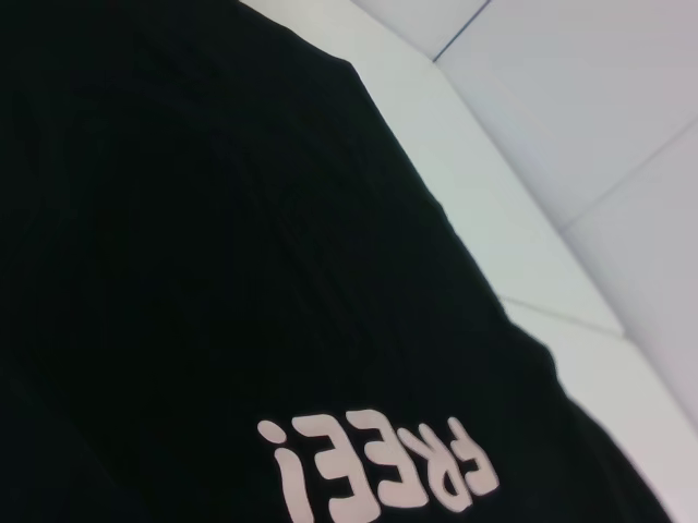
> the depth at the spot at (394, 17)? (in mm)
The spot at (394, 17) sits about 1006 mm away.
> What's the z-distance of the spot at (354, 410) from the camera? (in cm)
33.1 cm.
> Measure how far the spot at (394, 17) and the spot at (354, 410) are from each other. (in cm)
I get 81.3 cm.
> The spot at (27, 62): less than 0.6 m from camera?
Yes.
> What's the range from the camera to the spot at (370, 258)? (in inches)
18.1 in from the camera.
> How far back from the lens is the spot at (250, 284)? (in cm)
The depth is 34.3 cm.
